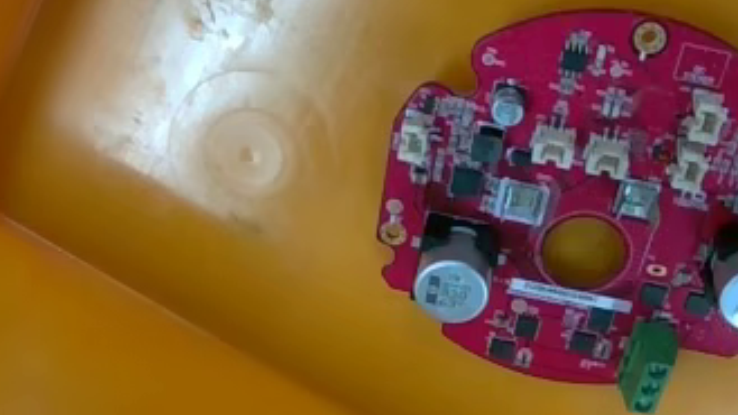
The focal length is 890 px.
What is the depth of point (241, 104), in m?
0.197
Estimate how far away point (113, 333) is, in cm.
20.4
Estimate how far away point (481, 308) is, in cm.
18.6
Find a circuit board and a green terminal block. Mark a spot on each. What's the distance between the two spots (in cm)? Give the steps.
Circuit board: at (669, 137), depth ≈ 17.9 cm
Green terminal block: at (647, 362), depth ≈ 19.4 cm
Gap in the image plane ≈ 4.7 cm
Depth gap = 19.4 - 17.9 = 1.5 cm
Distance = √(gap in the image plane² + depth gap²) = √(4.7² + 1.5²) = 4.9 cm
